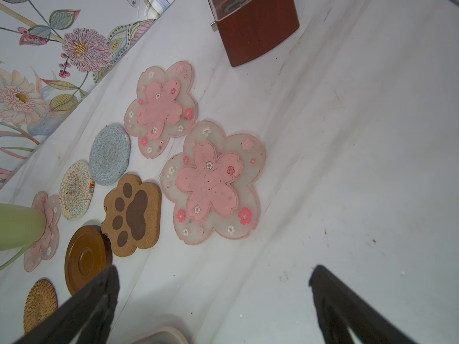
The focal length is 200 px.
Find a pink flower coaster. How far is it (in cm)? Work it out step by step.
Pixel: (209, 176)
Edges: (205, 239), (217, 125)
Apparent span = √((217 - 205)² + (239 - 125)²) = 115 px
True span ≈ 14.0 cm
Distance from the camera = focal length × true span / apparent span = 200 × 14.0 / 115 = 24.3 cm
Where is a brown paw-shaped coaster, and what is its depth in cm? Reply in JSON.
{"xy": [133, 202], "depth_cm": 30.3}
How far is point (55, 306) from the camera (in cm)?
34.8
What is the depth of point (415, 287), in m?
0.157
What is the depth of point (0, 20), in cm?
32.7
